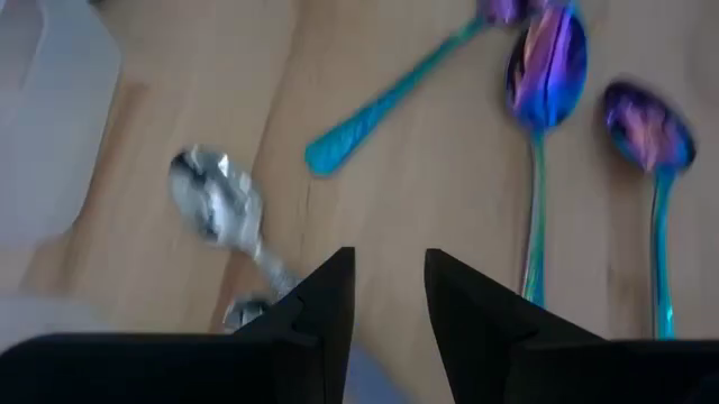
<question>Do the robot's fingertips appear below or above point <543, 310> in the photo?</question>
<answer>The robot's fingertips appear above point <543, 310> in the photo.</answer>
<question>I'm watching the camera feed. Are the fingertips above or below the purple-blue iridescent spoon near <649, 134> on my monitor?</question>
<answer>The fingertips appear below the purple-blue iridescent spoon near <649, 134> in the shot.</answer>
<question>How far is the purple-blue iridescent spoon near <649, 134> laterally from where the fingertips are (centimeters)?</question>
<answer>The lateral move that lines the hand up with the purple-blue iridescent spoon near <649, 134> is 13.9 centimeters to the right.</answer>
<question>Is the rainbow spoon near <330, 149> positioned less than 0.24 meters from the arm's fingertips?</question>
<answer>yes</answer>
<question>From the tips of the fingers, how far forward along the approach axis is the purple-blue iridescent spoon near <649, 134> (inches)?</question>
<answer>The forward offset of the purple-blue iridescent spoon near <649, 134> from the gripper's fingertips along the gripper's pointing direction is 3.6 inches.</answer>
